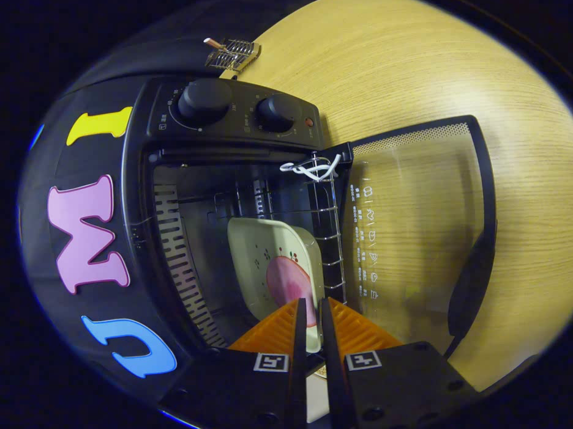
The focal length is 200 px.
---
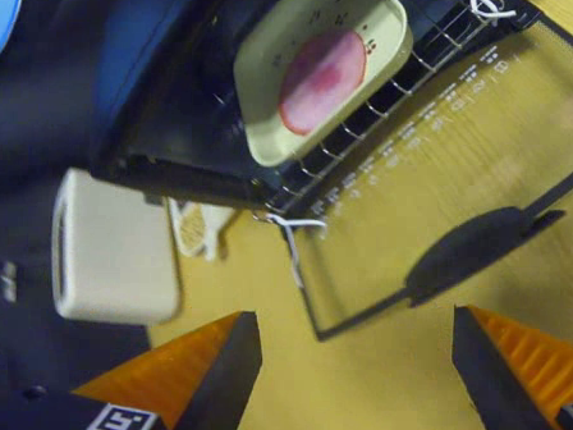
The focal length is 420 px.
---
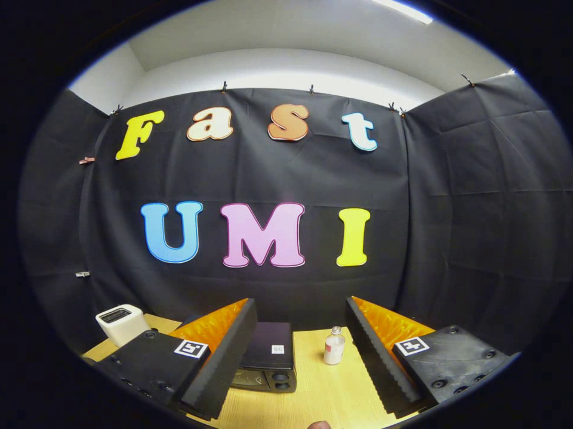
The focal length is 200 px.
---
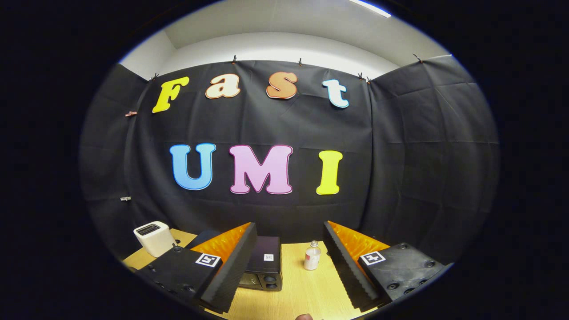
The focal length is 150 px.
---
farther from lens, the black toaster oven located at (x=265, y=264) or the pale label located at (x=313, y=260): pale label
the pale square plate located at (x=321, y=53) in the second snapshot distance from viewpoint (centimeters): 27.7
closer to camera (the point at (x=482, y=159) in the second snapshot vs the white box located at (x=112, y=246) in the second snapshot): point at (x=482, y=159) in the second snapshot
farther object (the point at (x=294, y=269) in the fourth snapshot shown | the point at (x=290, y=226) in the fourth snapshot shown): point at (x=290, y=226) in the fourth snapshot shown
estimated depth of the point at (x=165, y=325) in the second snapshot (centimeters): 65.4
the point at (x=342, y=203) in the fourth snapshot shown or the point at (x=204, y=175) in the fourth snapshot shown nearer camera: point at (x=204, y=175) in the fourth snapshot shown
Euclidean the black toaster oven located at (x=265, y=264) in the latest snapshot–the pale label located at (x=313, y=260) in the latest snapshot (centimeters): 22.8
